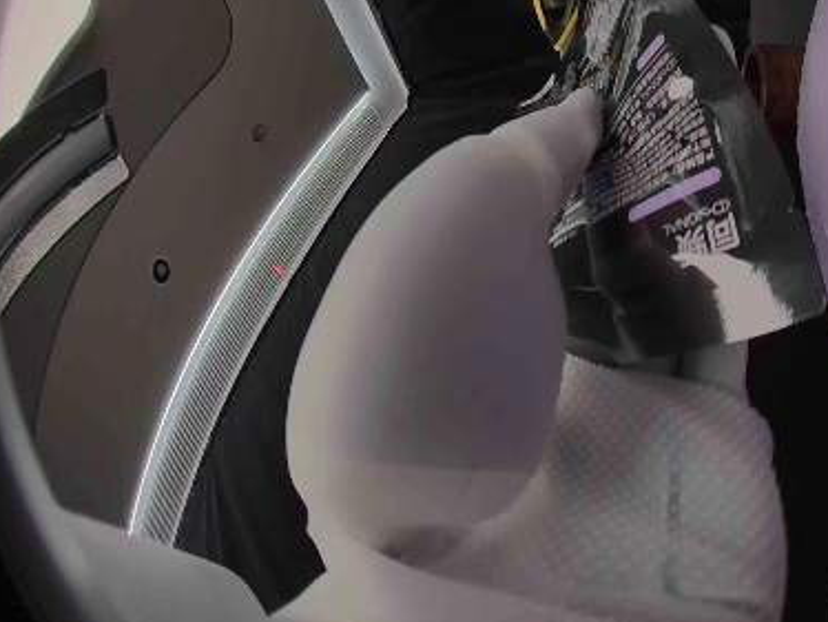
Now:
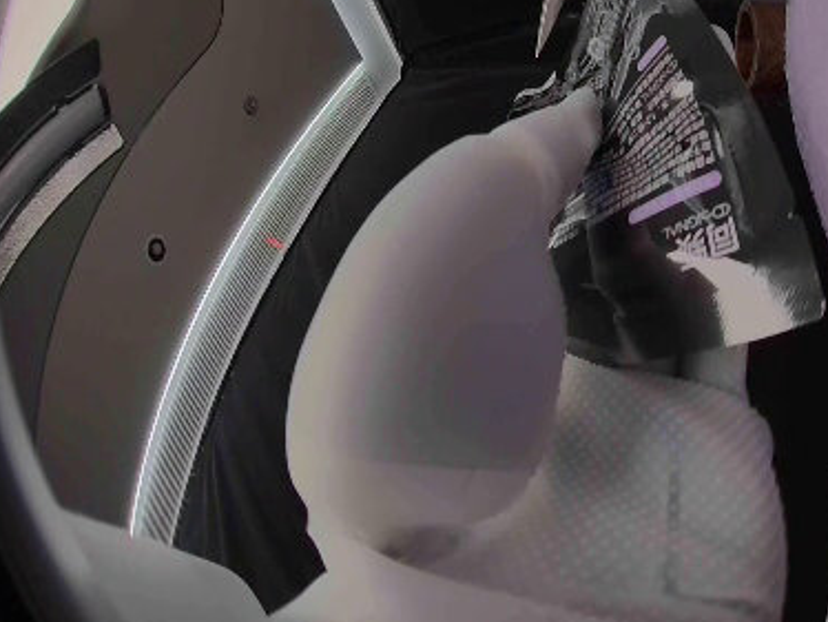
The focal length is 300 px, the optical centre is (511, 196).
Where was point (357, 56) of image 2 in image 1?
[364, 85]
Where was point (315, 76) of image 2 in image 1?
[322, 104]
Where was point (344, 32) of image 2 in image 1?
[350, 60]
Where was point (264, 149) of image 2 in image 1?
[270, 175]
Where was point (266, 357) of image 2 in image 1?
[269, 383]
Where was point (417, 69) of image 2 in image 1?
[423, 99]
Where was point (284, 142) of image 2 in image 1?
[290, 170]
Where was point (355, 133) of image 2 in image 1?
[361, 162]
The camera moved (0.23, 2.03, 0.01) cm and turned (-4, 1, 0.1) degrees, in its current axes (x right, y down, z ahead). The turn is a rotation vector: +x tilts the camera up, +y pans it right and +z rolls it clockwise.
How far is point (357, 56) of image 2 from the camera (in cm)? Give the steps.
Match in image 1: (364, 85)
Lens distortion: too large to triangulate
Depth by eye: about 138.7 cm
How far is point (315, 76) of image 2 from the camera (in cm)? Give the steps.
Match in image 1: (322, 104)
Lens distortion: too large to triangulate
Depth by eye: about 121.9 cm
